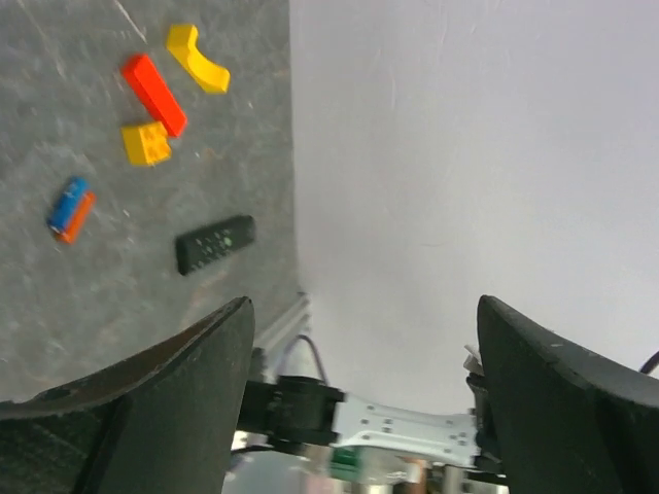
Seen from the camera, the spot at pixel <366, 124> lies at a depth of 75.0 centimeters.
Between the spot at pixel <547, 31> and the spot at pixel <216, 421>, the one that comes first in depth is the spot at pixel <216, 421>.
The distance between the camera and the spot at pixel <16, 135> comes out to 31.2 centimeters.
Measured from the camera, the spot at pixel <533, 181> is 68.8 centimeters away.
